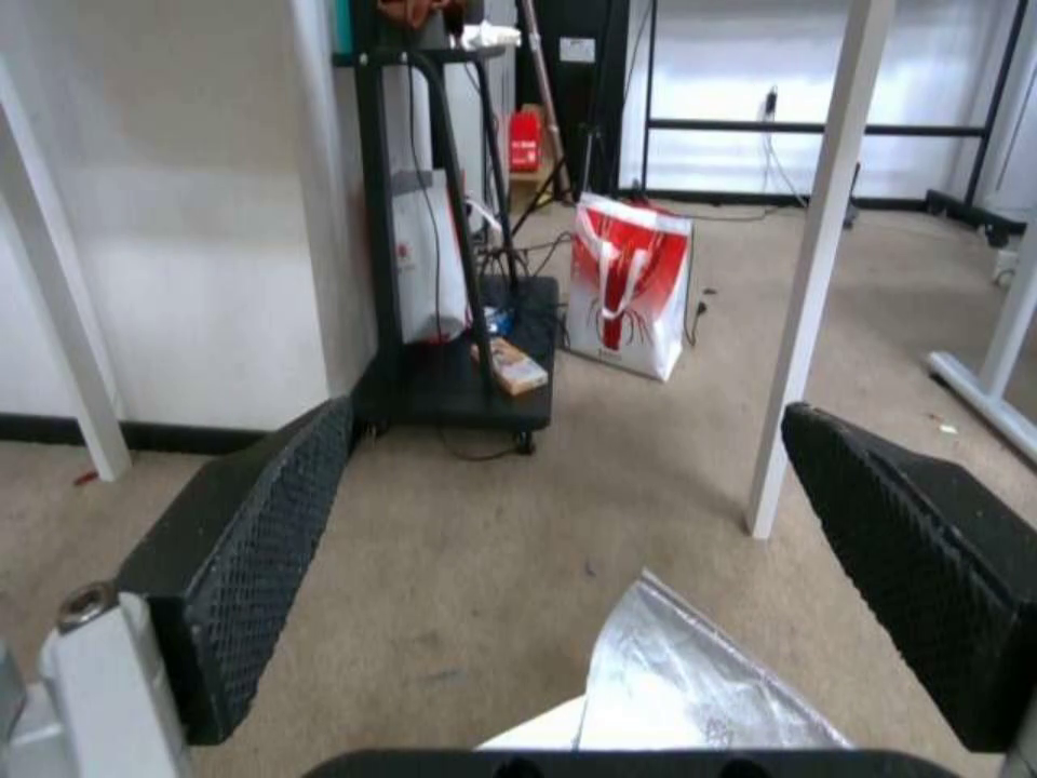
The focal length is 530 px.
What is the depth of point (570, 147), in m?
2.680
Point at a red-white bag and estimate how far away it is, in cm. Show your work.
Location: (632, 250)
Edges: (571, 280), (687, 293)
Span in the image = sqrt((687 - 571)^2 + (293 - 280)^2) = 117 px
True span ≈ 28.7 cm
Distance from the camera = focal length * true span / span in the image = 530 * 28.7 / 117 = 130.0 cm
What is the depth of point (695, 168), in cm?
273.6
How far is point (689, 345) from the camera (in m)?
1.480
